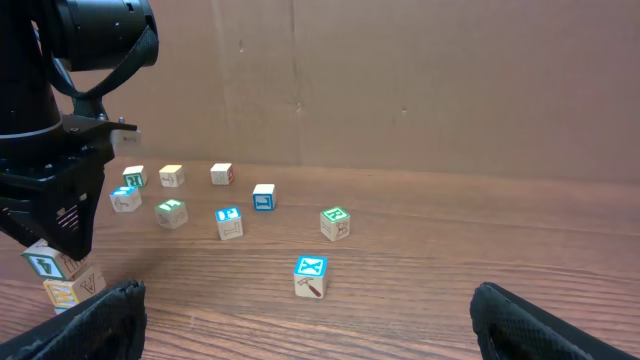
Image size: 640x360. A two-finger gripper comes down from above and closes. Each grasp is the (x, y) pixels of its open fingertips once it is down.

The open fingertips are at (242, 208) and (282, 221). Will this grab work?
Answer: No

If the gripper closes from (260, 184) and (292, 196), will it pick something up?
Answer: No

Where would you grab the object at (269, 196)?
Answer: [[250, 202], [281, 200]]

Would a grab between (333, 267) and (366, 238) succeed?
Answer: No

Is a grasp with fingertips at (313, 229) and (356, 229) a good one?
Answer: Yes

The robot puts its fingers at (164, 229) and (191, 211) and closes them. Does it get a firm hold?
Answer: Yes

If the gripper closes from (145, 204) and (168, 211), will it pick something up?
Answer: No

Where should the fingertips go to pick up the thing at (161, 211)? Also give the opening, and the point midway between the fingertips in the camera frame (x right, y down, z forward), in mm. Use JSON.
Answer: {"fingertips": [[150, 224], [194, 212]], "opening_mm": 59, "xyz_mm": [-208, 58, 468]}

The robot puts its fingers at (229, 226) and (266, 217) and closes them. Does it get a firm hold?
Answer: No

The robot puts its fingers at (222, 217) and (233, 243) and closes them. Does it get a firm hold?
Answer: Yes

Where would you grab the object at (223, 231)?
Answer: [[210, 232], [249, 224]]

